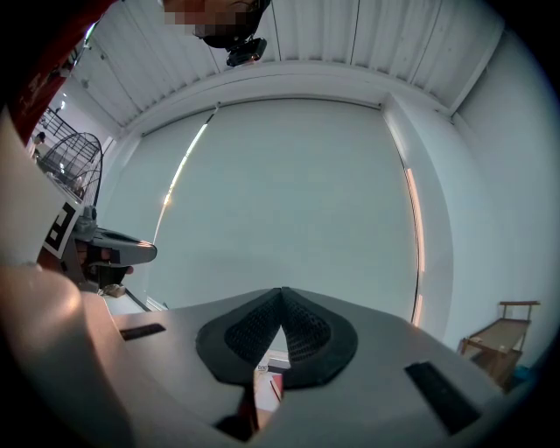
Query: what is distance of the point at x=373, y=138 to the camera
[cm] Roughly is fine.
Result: 79
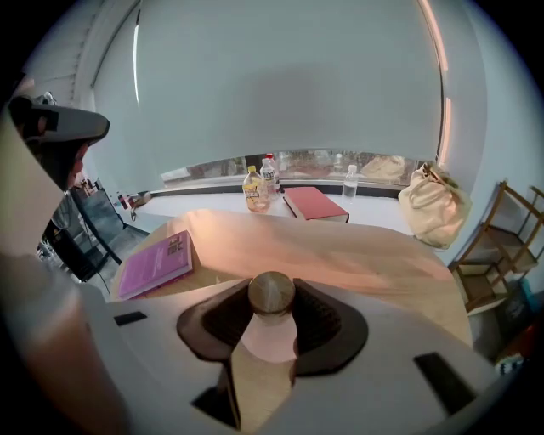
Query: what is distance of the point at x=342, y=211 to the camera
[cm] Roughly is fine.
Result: 42
